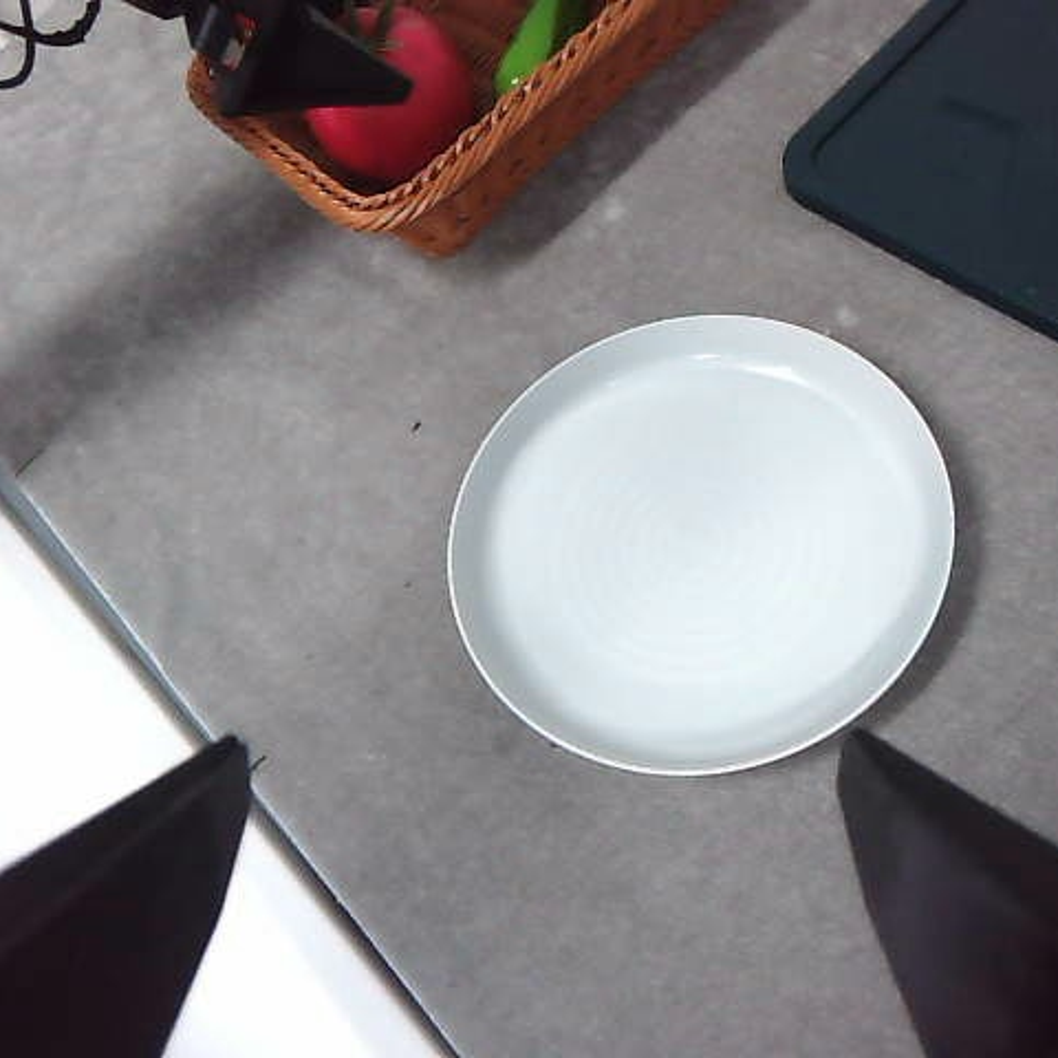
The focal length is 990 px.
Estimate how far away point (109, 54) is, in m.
0.653
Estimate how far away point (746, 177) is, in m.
0.451
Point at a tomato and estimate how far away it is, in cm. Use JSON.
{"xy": [397, 113], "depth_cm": 45.0}
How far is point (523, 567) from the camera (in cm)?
39.5
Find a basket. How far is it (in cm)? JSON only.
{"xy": [481, 166], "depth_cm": 42.5}
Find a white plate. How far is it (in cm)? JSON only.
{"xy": [704, 543], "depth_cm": 37.7}
